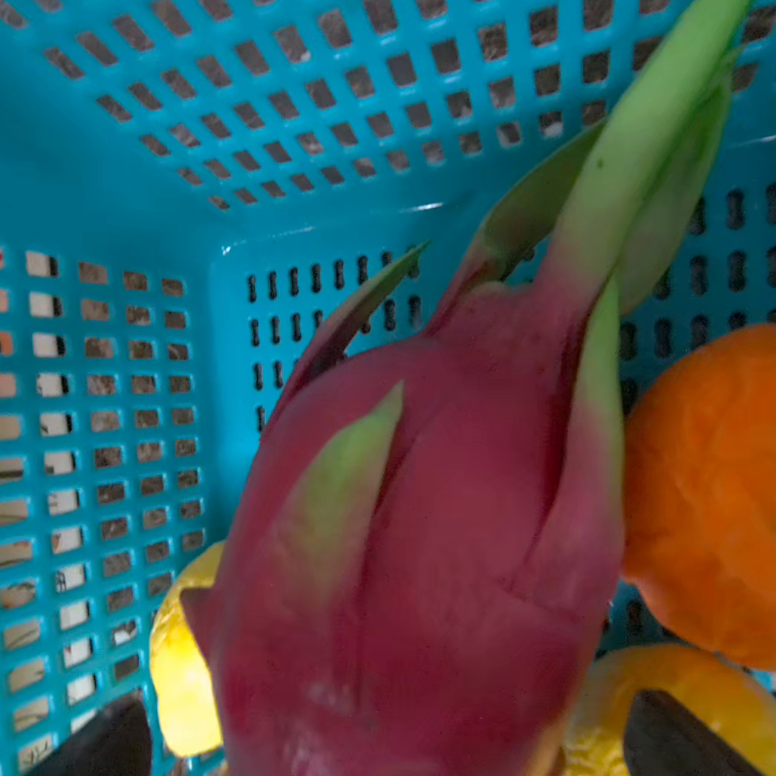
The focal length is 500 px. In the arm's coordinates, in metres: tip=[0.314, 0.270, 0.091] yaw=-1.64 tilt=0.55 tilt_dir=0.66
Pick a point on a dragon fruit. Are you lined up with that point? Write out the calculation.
Dragon fruit: at (394, 624)
Where the gripper would land: (386, 721)
Gap right in the picture ≈ 0.007 m
Gap up in the picture ≈ 0.024 m
Picture right, in the arm's axes = (cos(yaw), sin(yaw)) = (cos(-1.64), sin(-1.64)) = (-0.069, -0.998)
Picture up, in the arm's axes = (-sin(yaw), cos(yaw)) = (0.998, -0.069)
Move = gap right · picture right + gap up · picture up = 0.007 · (-0.069, -0.998) + 0.024 · (0.998, -0.069) = (0.023, -0.009) m
Target = tip + move = (0.314, 0.270) + (0.023, -0.009) = (0.337, 0.261) m
Distance to move = √(0.023² + (-0.009)²) = 0.025 m
Lined up (within 0.02 m)? 0.025 ≥ 0.02, so no
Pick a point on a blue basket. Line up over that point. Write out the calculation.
Blue basket: at (87, 194)
Where the gripper would land: (386, 721)
Gap right in the picture ≈ -0.104 m
Gap up in the picture ≈ 0.113 m
Picture right, in the arm's axes = (cos(yaw), sin(yaw)) = (cos(-1.64), sin(-1.64)) = (-0.069, -0.998)
Picture up, in the arm's axes = (-sin(yaw), cos(yaw)) = (0.998, -0.069)
Move = gap right · picture right + gap up · picture up = -0.104 · (-0.069, -0.998) + 0.113 · (0.998, -0.069) = (0.120, 0.096) m
Target = tip + move = (0.314, 0.270) + (0.120, 0.096) = (0.434, 0.366) m
Distance to move = √(0.120² + 0.096²) = 0.154 m
Lined up before moving (within 0.02 m)? 0.154 ≥ 0.02, so no
